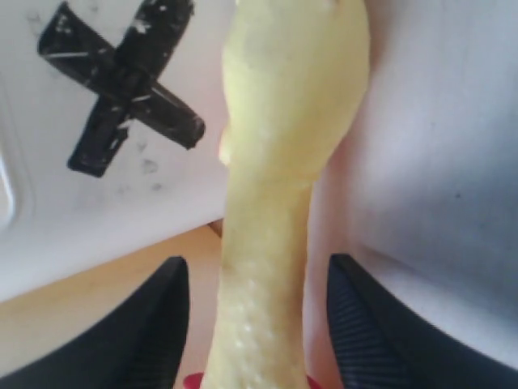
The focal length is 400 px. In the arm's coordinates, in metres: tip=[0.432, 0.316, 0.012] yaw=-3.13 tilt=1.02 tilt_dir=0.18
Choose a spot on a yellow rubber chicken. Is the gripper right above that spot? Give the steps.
Yellow rubber chicken: pixel (295, 56)
Where the gripper would land: (262, 289)
Offset right in the picture ≈ 0.006 m
Offset up in the picture ≈ 0.070 m
Picture right, in the arm's axes = (cos(yaw), sin(yaw)) = (cos(-3.13), sin(-3.13)) = (-1.000, -0.012)
Picture up, in the arm's axes = (-sin(yaw), cos(yaw)) = (0.012, -1.000)
Move = offset right · picture right + offset up · picture up = 0.006 · (-1.000, -0.012) + 0.070 · (0.012, -1.000) = (-0.005, -0.070) m
Target = tip + move = (0.432, 0.316) + (-0.005, -0.070) = (0.427, 0.246) m
Distance to move = √((-0.005)² + (-0.070)²) = 0.070 m
Lined up (within 0.02 m)? 0.070 ≥ 0.02, so no
